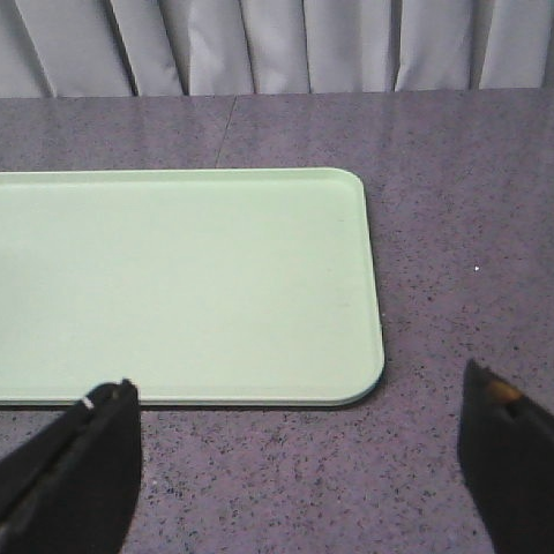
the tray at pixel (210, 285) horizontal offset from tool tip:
0.06 meters left.
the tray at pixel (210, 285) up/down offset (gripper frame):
0.10 meters down.
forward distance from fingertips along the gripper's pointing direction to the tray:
0.30 meters.
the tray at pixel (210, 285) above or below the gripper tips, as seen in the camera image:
Above.
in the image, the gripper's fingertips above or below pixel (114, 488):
Above.
